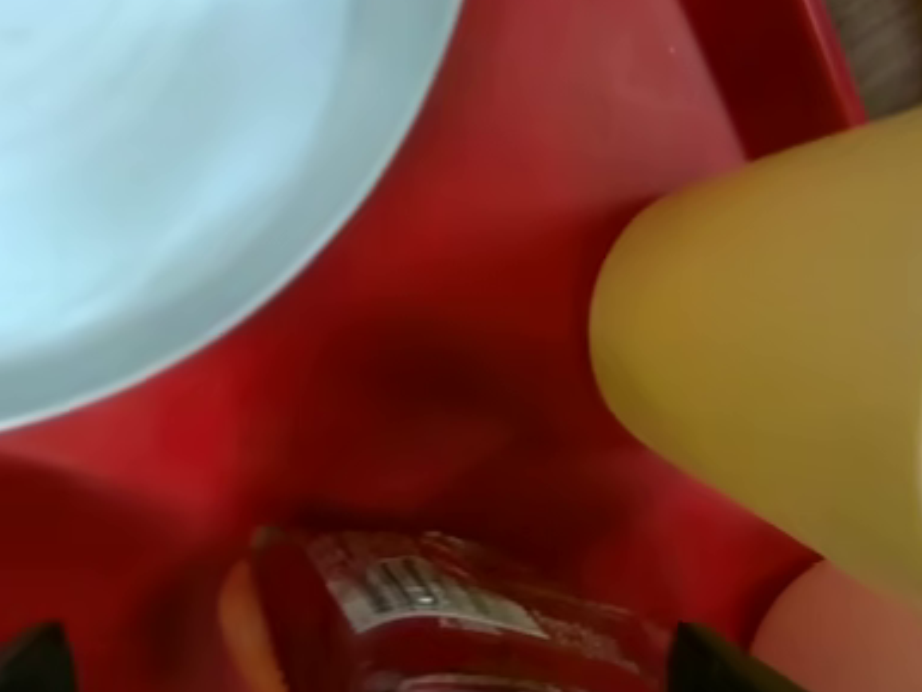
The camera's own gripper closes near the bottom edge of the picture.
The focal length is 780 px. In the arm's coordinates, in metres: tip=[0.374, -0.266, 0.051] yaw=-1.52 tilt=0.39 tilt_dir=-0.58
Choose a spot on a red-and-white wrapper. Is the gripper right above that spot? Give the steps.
Red-and-white wrapper: pixel (449, 635)
Going straight down, the gripper lands at: (366, 654)
Gap right in the image ≈ 0.011 m
Gap up in the image ≈ 0.000 m
Image right, in the arm's axes = (cos(yaw), sin(yaw)) = (cos(-1.52), sin(-1.52)) = (0.051, -0.999)
Image up, in the arm's axes = (-sin(yaw), cos(yaw)) = (0.999, 0.051)
Move = gap right * image right + gap up * image up = 0.011 * (0.051, -0.999) + 0.000 * (0.999, 0.051) = (0.001, -0.011) m
New position = tip + move = (0.374, -0.266) + (0.001, -0.011) = (0.375, -0.277) m
Length of the move = sqrt(0.001^2 + (-0.011)^2) = 0.011 m
Lined up (within 0.02 m)? 0.011 < 0.02, so yes
